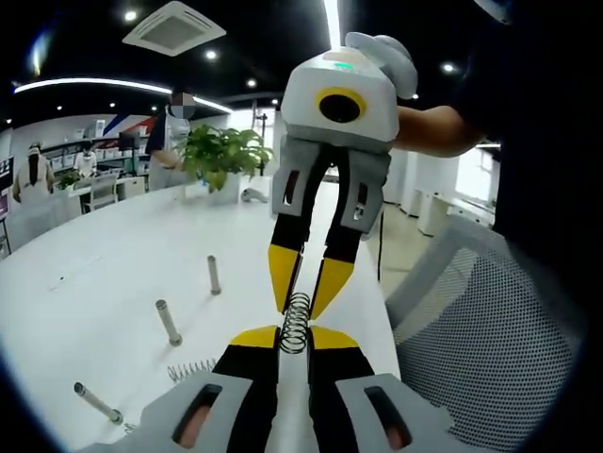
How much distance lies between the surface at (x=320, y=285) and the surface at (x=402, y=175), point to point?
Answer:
5.53 meters.
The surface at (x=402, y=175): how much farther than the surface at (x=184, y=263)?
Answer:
4.30 meters.
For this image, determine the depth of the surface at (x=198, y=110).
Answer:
4.43 meters.
